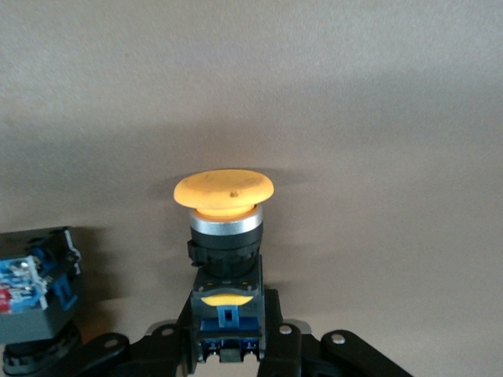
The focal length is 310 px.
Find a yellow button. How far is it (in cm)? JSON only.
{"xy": [225, 192], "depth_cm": 11.3}
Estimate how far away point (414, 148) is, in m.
0.14
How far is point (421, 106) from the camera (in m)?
0.14
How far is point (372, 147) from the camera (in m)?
0.14
